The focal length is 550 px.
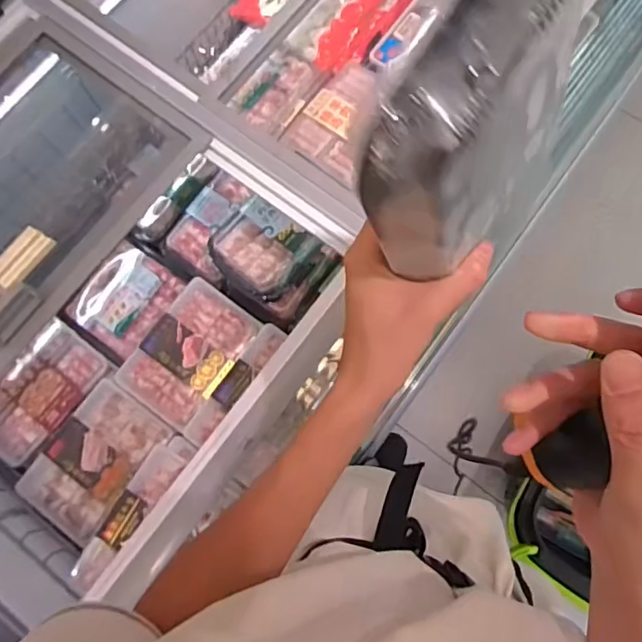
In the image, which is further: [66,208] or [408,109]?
[66,208]

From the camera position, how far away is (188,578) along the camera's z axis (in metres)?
0.391

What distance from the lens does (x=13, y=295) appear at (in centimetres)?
69.4

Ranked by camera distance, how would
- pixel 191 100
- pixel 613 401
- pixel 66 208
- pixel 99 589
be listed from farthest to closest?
pixel 66 208
pixel 191 100
pixel 99 589
pixel 613 401

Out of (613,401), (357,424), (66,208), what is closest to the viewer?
(613,401)

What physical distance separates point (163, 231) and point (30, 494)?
509 mm

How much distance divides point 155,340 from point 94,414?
0.532ft

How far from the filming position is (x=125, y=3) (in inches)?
34.68

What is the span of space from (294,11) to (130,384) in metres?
0.662

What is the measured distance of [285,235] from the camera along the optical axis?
3.114 feet

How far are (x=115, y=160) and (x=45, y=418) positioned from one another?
0.509 m

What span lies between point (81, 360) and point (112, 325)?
8.6 centimetres

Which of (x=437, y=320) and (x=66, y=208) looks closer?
(x=437, y=320)

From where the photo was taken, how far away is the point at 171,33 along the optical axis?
99.7 cm

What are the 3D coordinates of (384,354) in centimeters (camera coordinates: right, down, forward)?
(3.9, 2.1, 34.2)

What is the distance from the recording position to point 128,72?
31.91 inches

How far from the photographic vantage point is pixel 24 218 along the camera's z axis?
100.4 cm

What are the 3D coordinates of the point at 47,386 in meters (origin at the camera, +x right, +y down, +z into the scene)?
(-0.493, 0.117, 1.028)

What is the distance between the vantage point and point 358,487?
1.824 feet

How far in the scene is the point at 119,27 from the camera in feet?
2.851

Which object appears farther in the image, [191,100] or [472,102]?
[191,100]

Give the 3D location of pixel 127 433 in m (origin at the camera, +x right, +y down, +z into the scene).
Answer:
(-0.331, 0.191, 0.975)

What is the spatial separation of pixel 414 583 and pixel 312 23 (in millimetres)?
977
